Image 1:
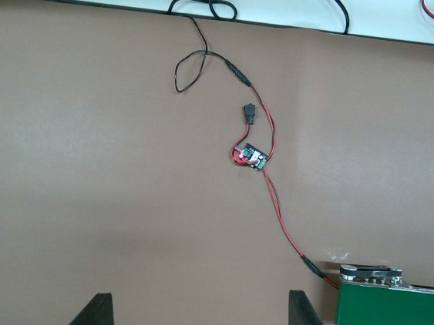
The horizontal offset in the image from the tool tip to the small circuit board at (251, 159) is 67 millimeters to the right.
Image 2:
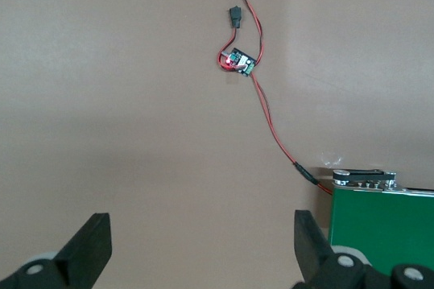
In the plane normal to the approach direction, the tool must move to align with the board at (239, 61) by 38 millimeters to the right and 98 millimeters up.
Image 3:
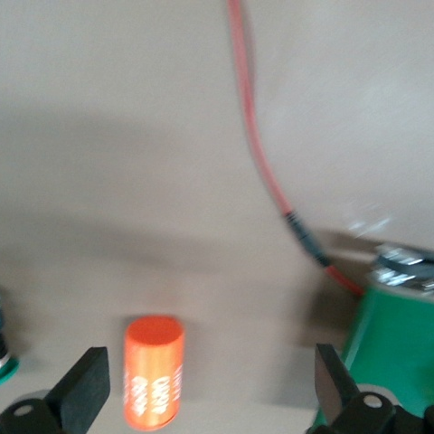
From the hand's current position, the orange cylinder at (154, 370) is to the left.
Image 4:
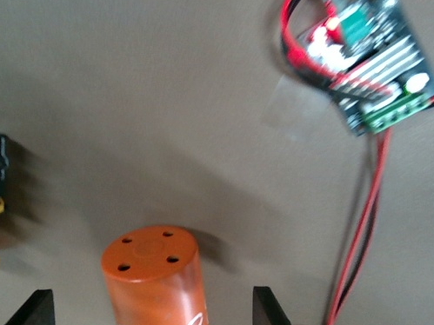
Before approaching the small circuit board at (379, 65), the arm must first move 86 millimeters to the right and 104 millimeters up.
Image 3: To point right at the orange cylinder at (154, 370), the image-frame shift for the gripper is down.
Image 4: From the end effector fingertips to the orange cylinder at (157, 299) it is 23 millimeters.
